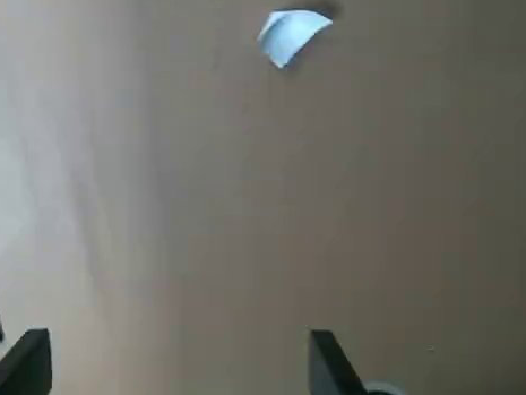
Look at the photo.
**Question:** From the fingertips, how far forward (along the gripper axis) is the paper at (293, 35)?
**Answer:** 12.5in

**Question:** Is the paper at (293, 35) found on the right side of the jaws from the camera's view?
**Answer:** yep

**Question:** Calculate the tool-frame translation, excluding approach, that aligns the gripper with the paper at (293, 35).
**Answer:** 3.8in to the right, 6.7in up

